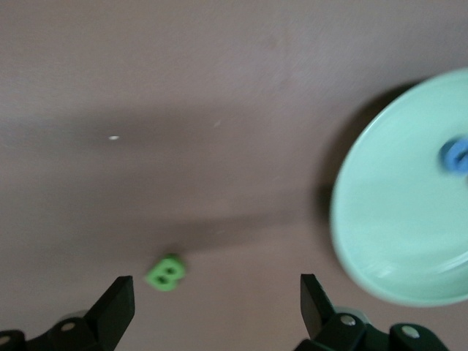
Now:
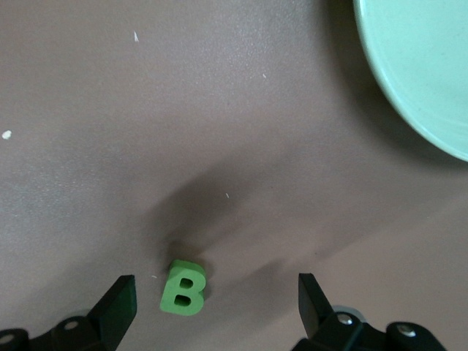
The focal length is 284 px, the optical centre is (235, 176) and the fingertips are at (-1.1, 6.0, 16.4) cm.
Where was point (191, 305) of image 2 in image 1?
[168, 285]
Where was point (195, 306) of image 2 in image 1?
[170, 285]
